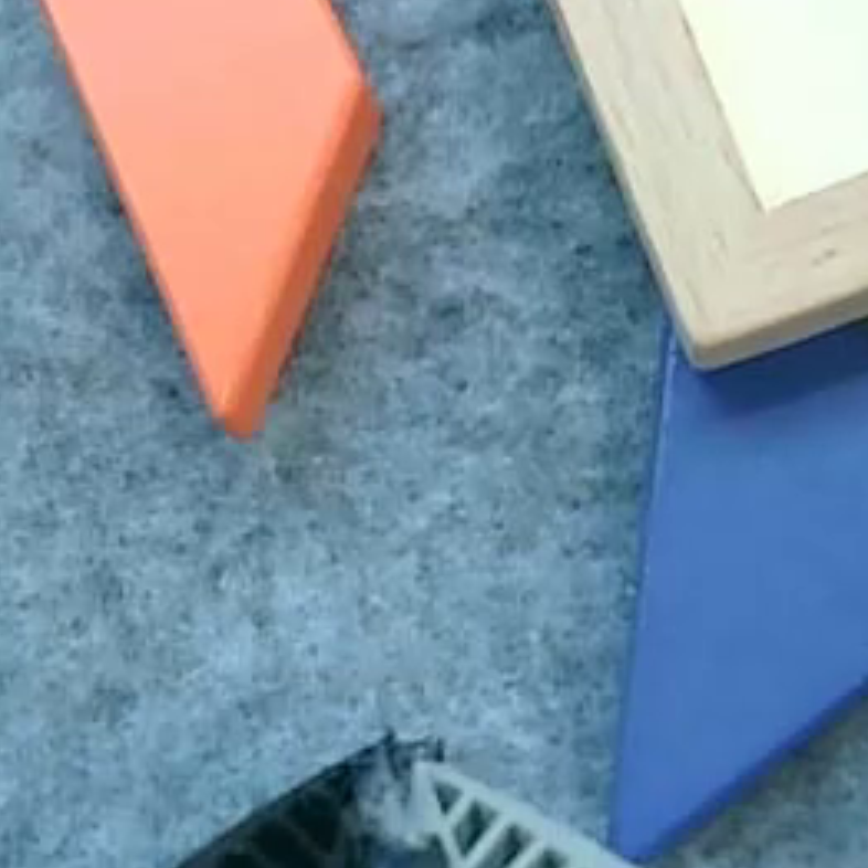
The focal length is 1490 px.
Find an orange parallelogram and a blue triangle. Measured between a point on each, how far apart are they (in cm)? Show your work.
Orange parallelogram: pixel (207, 51), depth ~ 13.7 cm
Blue triangle: pixel (816, 521), depth ~ 12.5 cm
Gap in the image plane ~ 6.9 cm
Depth gap = 13.7 - 12.5 = 1.2 cm
Distance = sqrt(gap in the image plane**2 + depth gap**2) = sqrt(6.9**2 + 1.2**2) = 7.0 cm
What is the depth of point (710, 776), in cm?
12.5
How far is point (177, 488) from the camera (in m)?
0.147
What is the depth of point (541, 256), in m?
0.143
